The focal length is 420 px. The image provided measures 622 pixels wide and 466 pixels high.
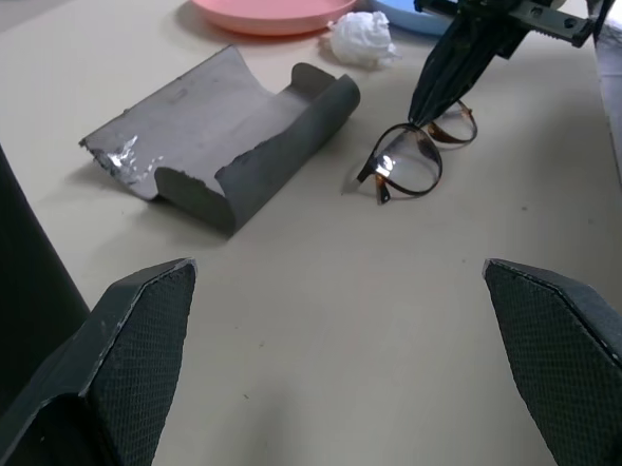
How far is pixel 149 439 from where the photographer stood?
0.071 metres

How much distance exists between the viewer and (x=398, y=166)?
10.79 inches

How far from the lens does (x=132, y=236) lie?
230mm

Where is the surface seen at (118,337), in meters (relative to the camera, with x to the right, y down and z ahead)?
(-0.029, 0.016, 0.063)

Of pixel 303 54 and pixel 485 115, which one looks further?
pixel 303 54

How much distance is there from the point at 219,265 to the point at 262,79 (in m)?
0.202

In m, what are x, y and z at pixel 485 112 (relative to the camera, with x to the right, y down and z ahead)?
(0.132, -0.092, 0.318)

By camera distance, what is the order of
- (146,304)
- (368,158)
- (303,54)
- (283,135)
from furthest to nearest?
(303,54), (368,158), (283,135), (146,304)

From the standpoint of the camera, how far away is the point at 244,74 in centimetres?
32.8

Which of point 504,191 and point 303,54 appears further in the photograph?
point 303,54

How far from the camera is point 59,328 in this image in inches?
6.19

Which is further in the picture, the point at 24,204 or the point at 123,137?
the point at 123,137

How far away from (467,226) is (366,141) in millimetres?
95

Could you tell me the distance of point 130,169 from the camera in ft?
0.842

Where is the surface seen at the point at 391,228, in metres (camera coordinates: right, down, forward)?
(0.045, -0.003, 0.236)

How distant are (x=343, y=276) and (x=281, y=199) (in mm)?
68

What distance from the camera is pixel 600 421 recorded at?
6.3cm

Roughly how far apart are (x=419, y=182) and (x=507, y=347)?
0.180m

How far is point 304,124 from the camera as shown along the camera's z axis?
251mm

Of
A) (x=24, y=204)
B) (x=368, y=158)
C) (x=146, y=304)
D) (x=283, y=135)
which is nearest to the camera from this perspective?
(x=146, y=304)

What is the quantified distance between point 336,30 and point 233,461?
1.151ft

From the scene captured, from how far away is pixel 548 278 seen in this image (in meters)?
0.080

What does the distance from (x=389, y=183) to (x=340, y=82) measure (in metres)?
0.080
